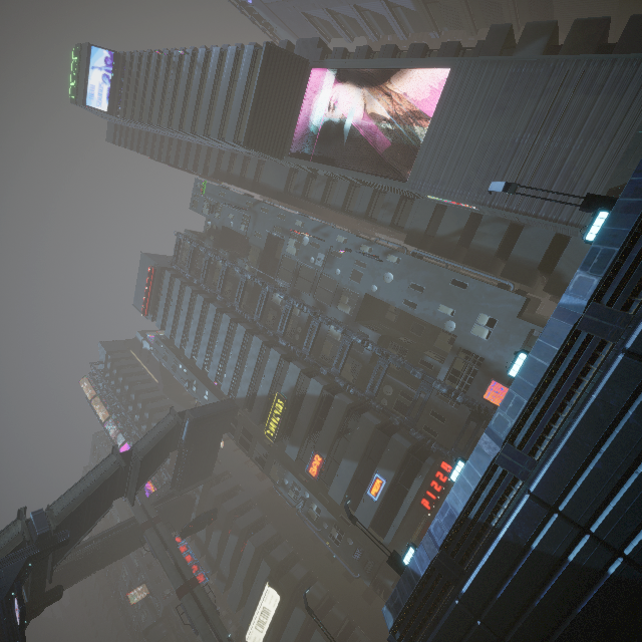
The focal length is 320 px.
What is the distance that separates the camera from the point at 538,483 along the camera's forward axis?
11633mm

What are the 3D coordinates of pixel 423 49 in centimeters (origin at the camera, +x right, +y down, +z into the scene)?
(879, -2321, 2745)

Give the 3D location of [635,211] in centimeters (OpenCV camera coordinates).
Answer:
(1008, -352, 1029)

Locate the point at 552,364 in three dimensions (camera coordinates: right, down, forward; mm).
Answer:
(8430, 1591, 11703)

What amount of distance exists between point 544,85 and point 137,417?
229 feet

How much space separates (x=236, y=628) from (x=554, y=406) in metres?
70.2

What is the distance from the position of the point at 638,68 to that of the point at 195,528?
173 ft

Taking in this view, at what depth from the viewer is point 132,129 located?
203ft

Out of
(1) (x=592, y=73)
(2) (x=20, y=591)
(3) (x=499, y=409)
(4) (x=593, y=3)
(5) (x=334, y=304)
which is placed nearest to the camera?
(3) (x=499, y=409)

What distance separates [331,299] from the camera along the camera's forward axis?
106ft

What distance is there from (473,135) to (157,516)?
171 ft

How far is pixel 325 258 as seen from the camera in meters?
32.6

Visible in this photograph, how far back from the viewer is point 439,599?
14.6 m

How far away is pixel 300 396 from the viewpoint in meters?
32.0

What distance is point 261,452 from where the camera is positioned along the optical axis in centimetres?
3791

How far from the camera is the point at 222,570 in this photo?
145 ft

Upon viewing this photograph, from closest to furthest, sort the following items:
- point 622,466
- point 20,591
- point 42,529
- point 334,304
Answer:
point 622,466, point 20,591, point 42,529, point 334,304

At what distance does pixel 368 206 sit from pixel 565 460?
26.1m

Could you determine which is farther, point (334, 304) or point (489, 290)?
point (334, 304)

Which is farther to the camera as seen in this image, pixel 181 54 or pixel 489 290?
pixel 181 54

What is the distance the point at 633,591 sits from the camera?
10.2m

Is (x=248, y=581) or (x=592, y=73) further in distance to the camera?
(x=248, y=581)

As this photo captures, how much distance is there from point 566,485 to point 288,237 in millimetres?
31375
